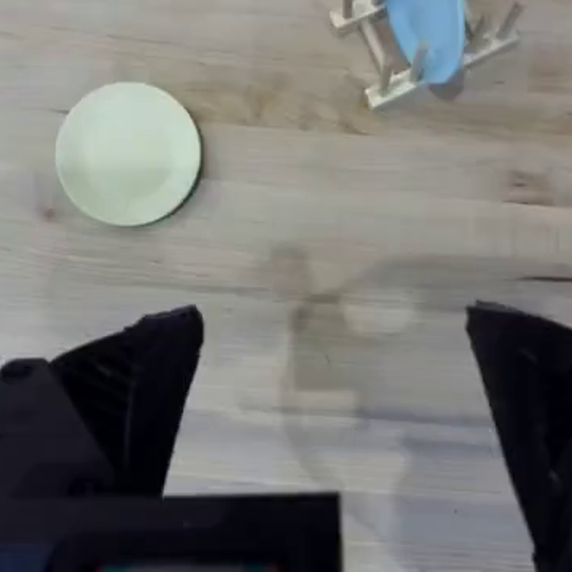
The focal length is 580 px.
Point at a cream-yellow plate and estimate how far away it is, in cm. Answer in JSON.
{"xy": [126, 150], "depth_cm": 46.7}
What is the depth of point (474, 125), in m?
0.467
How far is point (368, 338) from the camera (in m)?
0.461
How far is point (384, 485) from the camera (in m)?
0.457
